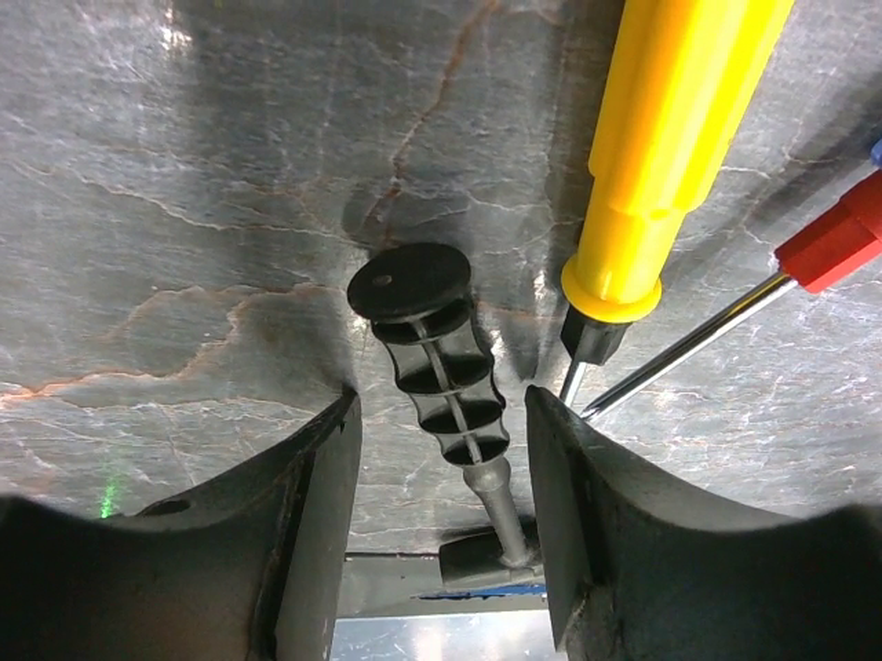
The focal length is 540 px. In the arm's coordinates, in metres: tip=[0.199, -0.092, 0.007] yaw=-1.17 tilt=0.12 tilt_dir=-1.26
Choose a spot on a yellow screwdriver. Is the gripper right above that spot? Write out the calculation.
Yellow screwdriver: at (691, 58)
Going straight down, the gripper lands at: (441, 403)
Offset right in the image ~ 0.031 m
Offset up in the image ~ 0.098 m
Image right, in the arm's axes = (cos(yaw), sin(yaw)) = (cos(-1.17), sin(-1.17)) = (0.390, -0.921)
Image up, in the arm's axes = (-sin(yaw), cos(yaw)) = (0.921, 0.390)
Move = offset right * image right + offset up * image up = 0.031 * (0.390, -0.921) + 0.098 * (0.921, 0.390) = (0.102, 0.010) m
Goal = tip + move = (0.199, -0.092) + (0.102, 0.010) = (0.301, -0.082) m
Length of the move = sqrt(0.102**2 + 0.010**2) = 0.102 m
Lined up (within 0.02 m)? 0.102 >= 0.02, so no
